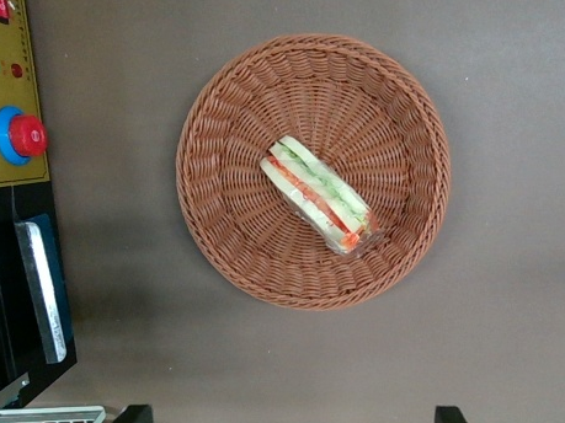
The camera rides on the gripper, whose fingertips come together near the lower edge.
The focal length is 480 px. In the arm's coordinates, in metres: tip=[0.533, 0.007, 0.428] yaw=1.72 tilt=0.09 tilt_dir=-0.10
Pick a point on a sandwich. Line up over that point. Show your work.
Sandwich: pixel (318, 193)
Going straight down, the gripper lands at: (325, 236)
Gap right in the picture: about -0.008 m
Gap up in the picture: about 0.038 m
Picture right, in the arm's axes = (cos(yaw), sin(yaw)) = (cos(1.72), sin(1.72)) = (-0.149, 0.989)
Picture up, in the arm's axes = (-sin(yaw), cos(yaw)) = (-0.989, -0.149)
Move = gap right * picture right + gap up * picture up = -0.008 * (-0.149, 0.989) + 0.038 * (-0.989, -0.149) = (-0.036, -0.014) m
New position = tip + move = (0.533, 0.007) + (-0.036, -0.014) = (0.497, -0.007) m
Length of the move = sqrt((-0.036)^2 + (-0.014)^2) = 0.039 m
Already lined up (within 0.02 m)? 0.039 >= 0.02, so no
